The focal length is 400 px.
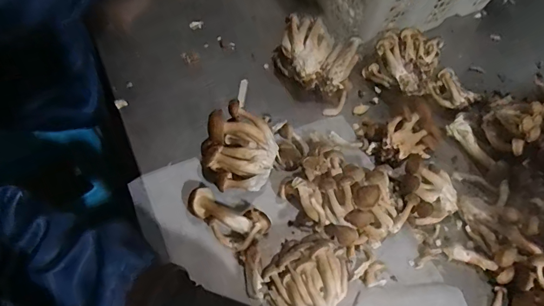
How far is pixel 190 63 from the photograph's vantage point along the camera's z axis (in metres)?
0.616

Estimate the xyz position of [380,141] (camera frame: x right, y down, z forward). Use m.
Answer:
(0.145, -0.016, 0.529)

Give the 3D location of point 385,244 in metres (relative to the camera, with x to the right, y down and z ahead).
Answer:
(0.139, 0.112, 0.487)

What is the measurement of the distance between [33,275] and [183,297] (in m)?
0.117

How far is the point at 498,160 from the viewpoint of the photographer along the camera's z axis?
52.3 centimetres

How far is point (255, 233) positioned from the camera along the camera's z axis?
1.449 ft

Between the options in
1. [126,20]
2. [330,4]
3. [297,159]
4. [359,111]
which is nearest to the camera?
[297,159]

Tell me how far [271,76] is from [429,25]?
0.938ft

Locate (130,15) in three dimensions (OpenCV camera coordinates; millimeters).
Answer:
(-267, -258, 745)

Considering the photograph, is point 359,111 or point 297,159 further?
point 359,111

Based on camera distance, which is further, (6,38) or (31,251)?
(6,38)

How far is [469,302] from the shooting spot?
1.514 ft

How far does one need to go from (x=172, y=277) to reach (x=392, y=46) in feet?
1.476

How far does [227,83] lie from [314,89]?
0.134 meters

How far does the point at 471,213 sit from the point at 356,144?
0.168 m

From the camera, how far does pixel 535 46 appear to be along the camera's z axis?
66.9 cm

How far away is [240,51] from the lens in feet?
2.044

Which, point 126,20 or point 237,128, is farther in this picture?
point 126,20

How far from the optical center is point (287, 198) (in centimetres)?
50.9

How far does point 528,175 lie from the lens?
501 mm

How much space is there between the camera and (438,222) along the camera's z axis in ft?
1.659

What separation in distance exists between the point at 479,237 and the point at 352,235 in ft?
0.545

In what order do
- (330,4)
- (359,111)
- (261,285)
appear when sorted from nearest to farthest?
1. (261,285)
2. (359,111)
3. (330,4)
